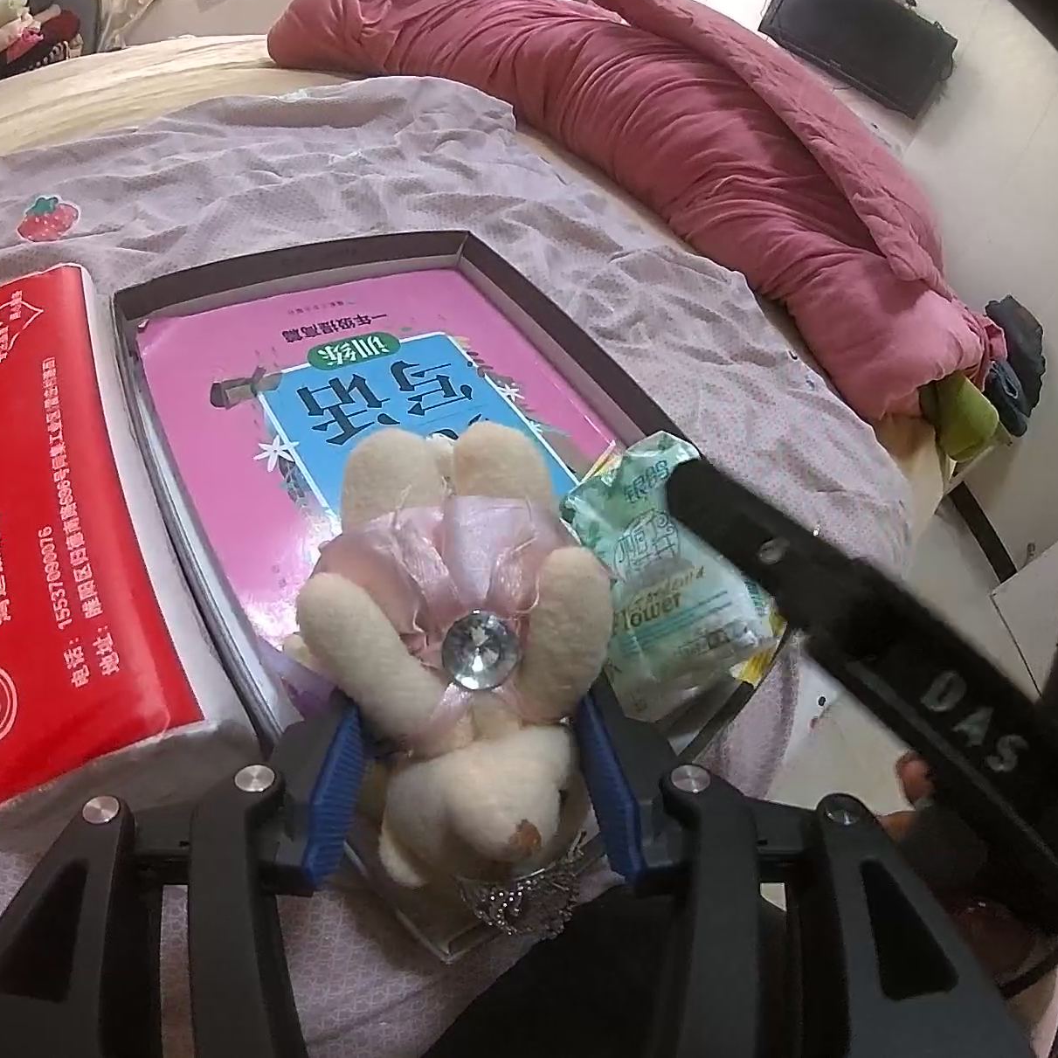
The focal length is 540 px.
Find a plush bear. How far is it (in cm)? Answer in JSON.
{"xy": [455, 610], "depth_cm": 10.3}
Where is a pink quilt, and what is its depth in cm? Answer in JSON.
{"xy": [679, 101], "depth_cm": 46.7}
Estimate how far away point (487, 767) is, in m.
0.096
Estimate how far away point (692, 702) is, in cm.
19.6
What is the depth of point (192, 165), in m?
0.329
